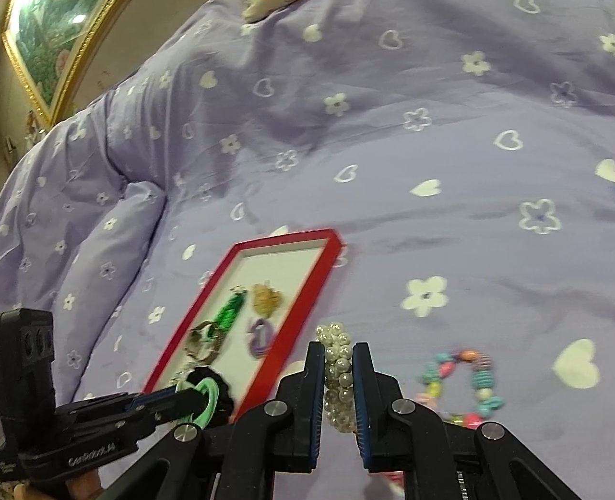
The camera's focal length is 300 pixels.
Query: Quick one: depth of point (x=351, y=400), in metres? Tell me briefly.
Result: In camera coordinates, point (x=351, y=400) has a depth of 0.108 m.
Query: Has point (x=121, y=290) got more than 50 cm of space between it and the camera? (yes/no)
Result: Yes
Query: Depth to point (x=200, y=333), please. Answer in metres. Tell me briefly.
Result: Measured from the camera, point (x=200, y=333) is 0.387 m away.
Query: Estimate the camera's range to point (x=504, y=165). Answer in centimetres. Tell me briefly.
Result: Point (x=504, y=165) sits 29.0 cm from the camera.
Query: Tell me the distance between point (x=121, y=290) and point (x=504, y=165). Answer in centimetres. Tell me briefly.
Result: Taking depth into account, point (x=121, y=290) and point (x=504, y=165) are 84.7 cm apart.
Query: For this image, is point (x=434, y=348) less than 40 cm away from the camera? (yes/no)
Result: Yes
